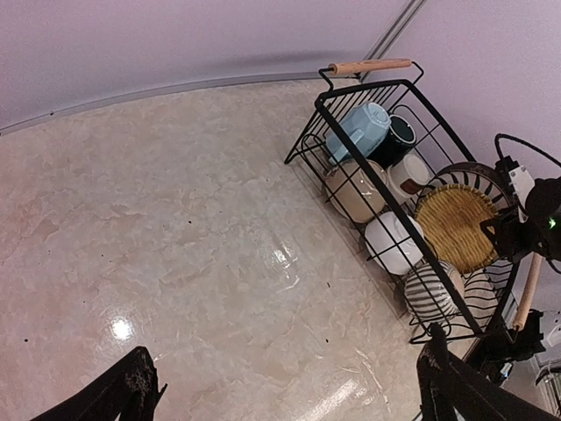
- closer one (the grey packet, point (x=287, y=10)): not in view
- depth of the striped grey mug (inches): 16.1
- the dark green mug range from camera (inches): 21.3
